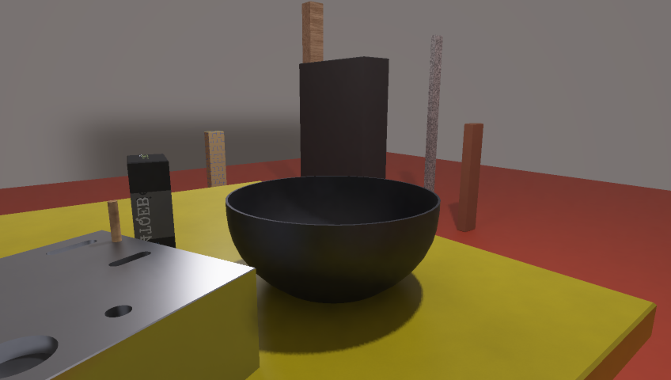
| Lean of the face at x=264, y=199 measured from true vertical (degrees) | 6 |
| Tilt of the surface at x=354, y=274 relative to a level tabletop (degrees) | 67 |
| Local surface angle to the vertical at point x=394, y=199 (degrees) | 7 |
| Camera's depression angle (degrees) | 12 |
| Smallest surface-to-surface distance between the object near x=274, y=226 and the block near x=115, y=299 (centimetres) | 4.2 |
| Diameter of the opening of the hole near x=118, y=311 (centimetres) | 1.1 |
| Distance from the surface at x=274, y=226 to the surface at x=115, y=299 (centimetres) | 10.3 |
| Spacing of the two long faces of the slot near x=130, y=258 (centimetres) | 0.8 |
